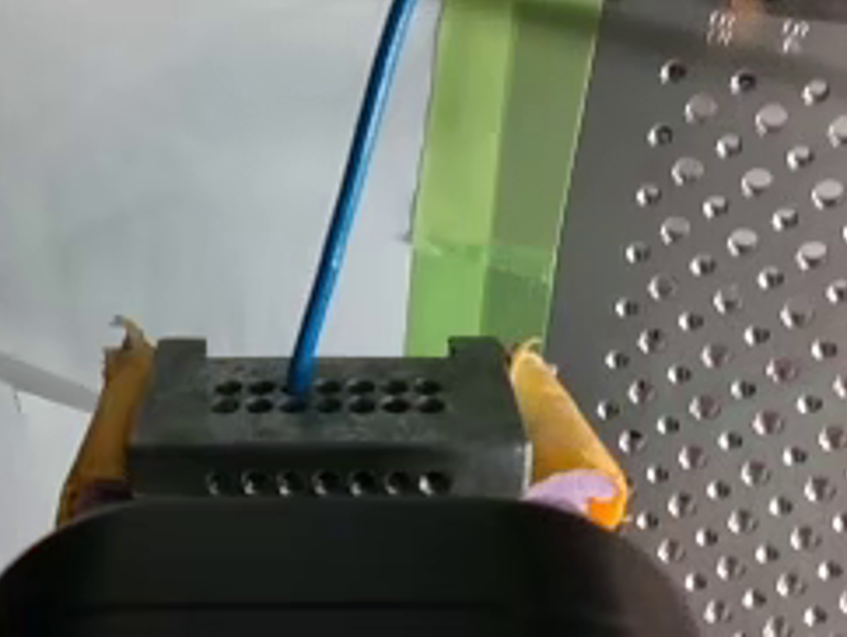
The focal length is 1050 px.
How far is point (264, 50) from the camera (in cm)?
37.0
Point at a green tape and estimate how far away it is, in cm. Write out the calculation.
Location: (519, 33)
Endpoints: (426, 159), (568, 178)
Size in pixels = sqrt((568 - 426)^2 + (178 - 159)^2) = 143 px
Actual size: about 4.8 cm
Distance from the camera = focal length * actual size / size in pixels = 1050 * 4.8 / 143 = 35.2 cm
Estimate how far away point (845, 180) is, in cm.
31.1
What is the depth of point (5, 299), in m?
0.467
